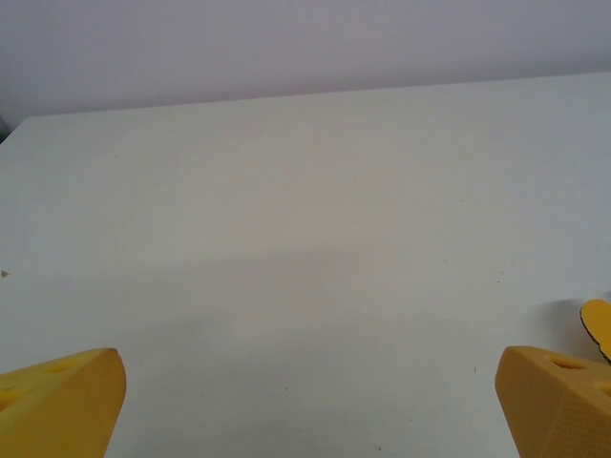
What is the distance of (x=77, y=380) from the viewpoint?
7.6 centimetres

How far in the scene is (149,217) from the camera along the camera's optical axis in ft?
0.911

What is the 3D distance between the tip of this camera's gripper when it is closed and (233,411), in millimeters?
104

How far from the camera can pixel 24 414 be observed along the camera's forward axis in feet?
0.205

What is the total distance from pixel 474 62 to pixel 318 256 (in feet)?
1.108

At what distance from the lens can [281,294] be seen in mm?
226

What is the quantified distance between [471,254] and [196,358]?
0.181 m

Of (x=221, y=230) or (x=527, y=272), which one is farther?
(x=221, y=230)

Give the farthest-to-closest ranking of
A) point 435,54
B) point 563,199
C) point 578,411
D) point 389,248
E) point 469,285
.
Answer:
point 435,54 → point 563,199 → point 389,248 → point 469,285 → point 578,411

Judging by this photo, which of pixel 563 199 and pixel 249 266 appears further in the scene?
pixel 563 199

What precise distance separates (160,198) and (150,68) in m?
0.193

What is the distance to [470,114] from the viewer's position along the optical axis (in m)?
0.386

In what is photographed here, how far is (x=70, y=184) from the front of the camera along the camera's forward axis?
1.011 ft

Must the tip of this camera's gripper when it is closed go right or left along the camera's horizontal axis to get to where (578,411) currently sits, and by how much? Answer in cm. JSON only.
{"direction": "right", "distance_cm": 4.8}

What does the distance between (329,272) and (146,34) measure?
320mm

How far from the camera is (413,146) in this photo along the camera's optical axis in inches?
13.56

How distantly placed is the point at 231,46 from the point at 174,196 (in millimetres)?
196

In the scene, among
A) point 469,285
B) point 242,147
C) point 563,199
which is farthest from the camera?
point 242,147

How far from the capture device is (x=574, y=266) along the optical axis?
0.234 metres

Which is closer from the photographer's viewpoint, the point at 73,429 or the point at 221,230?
the point at 73,429

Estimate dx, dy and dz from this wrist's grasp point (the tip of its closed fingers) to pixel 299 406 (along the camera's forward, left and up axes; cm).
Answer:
(8.4, 0.3, -5.0)

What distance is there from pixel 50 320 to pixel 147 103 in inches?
11.56

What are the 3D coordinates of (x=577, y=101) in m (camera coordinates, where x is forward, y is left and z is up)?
(0.401, -0.297, 0.138)

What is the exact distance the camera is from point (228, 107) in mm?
410

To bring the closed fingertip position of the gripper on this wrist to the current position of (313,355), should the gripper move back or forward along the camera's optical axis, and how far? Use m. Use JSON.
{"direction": "forward", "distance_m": 0.103}

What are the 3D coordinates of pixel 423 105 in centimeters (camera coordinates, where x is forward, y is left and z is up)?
(40.2, -13.0, 13.3)

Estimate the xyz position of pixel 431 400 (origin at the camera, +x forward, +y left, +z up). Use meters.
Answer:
(0.177, -0.061, -0.082)
